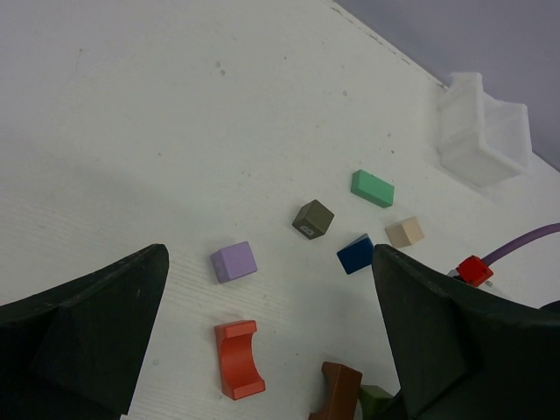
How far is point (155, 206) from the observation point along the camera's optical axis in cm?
31.5

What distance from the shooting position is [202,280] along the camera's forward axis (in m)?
0.32

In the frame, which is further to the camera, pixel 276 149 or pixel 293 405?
pixel 276 149

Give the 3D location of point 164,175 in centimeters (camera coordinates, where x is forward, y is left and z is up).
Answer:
(32.8, 11.7, 3.6)

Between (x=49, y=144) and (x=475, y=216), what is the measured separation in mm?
570

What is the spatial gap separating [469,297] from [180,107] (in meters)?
0.34

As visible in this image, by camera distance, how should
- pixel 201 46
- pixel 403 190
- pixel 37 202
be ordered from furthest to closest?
pixel 403 190
pixel 201 46
pixel 37 202

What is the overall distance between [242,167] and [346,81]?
22.7 cm

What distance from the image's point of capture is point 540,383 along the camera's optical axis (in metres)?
0.05

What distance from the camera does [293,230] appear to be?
37.9 centimetres

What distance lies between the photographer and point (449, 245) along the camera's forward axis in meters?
0.49

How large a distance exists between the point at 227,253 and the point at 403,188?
0.954ft

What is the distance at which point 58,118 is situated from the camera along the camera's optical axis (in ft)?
0.98

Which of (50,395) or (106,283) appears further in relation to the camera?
(106,283)

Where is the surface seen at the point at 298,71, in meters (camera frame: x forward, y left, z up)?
(0.451, -0.018, 0.188)

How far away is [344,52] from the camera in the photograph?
0.50 metres

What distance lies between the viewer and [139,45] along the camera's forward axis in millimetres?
354

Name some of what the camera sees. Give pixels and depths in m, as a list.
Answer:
- red-orange arch [238,359]: 0.301 m
- purple cube [234,262]: 0.306 m
- blue block [356,254]: 0.392 m
- green bar [373,188]: 0.434 m
- beige cube [404,232]: 0.422 m
- dark olive-grey cube [312,219]: 0.361 m
